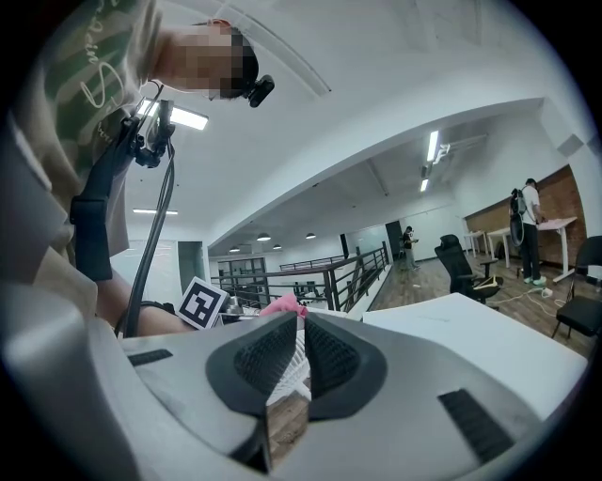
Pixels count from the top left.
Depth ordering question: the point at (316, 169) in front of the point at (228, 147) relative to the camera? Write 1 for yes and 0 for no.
1

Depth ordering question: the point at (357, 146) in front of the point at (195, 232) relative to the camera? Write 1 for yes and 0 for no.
1

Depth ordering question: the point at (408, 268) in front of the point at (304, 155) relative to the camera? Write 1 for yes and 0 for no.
0

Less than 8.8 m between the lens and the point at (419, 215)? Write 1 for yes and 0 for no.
1

